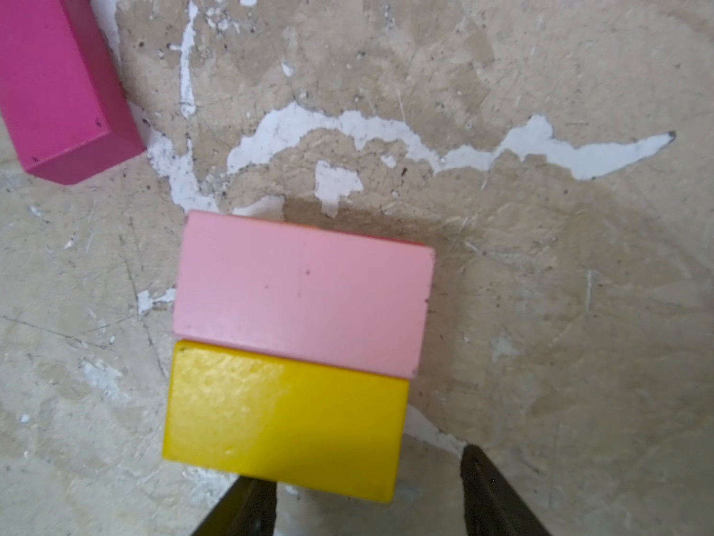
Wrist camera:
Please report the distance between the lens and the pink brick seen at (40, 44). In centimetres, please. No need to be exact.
Approximately 9 centimetres.
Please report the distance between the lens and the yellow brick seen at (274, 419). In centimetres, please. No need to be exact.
Approximately 8 centimetres.
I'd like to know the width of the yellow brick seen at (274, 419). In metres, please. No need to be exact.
Around 0.03 metres, I'd say.
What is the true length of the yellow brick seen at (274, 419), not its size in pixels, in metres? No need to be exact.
0.06 metres or so.
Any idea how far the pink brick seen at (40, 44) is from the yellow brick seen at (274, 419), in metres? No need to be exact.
It's about 0.12 metres.
